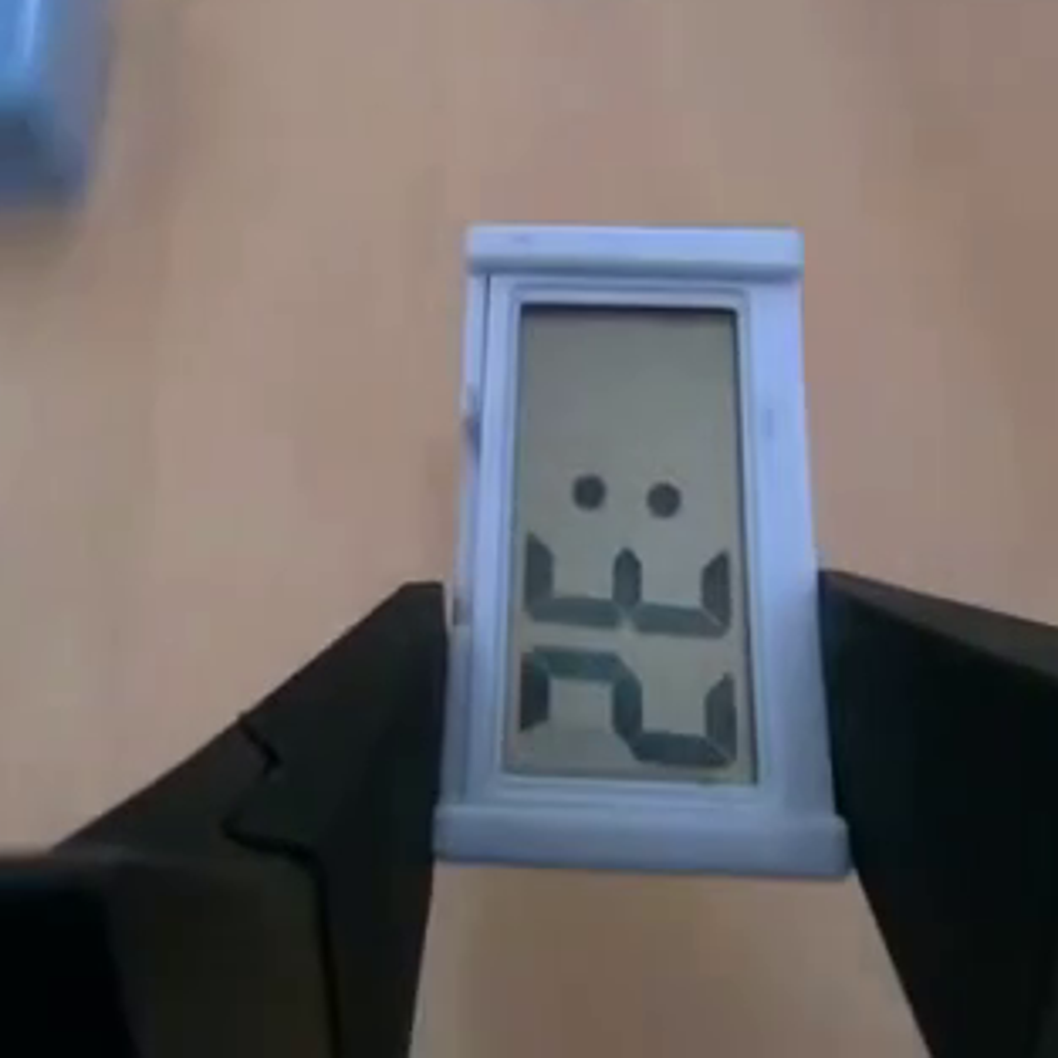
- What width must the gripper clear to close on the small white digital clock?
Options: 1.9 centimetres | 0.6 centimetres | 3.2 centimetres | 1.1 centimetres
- 3.2 centimetres
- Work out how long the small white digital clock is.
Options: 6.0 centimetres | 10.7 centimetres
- 6.0 centimetres
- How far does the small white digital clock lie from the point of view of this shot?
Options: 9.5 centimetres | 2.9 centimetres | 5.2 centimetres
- 9.5 centimetres
